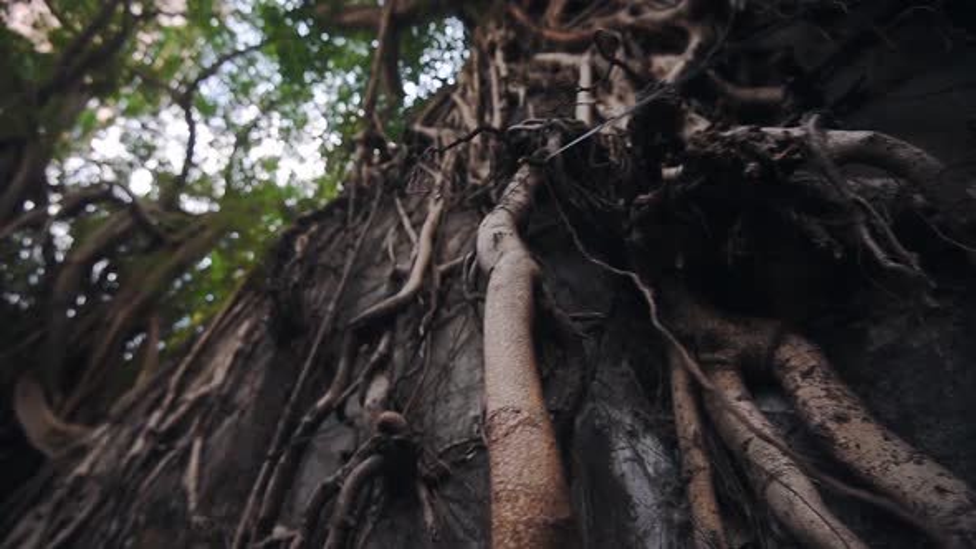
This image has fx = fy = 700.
To grasp the aerial root @ (414, 272), what opening width is needed? Round it.
Answer:
5 centimetres
How far is the aerial root @ (414, 272) from me, looking through this camera? Round it.
Answer:
282 centimetres
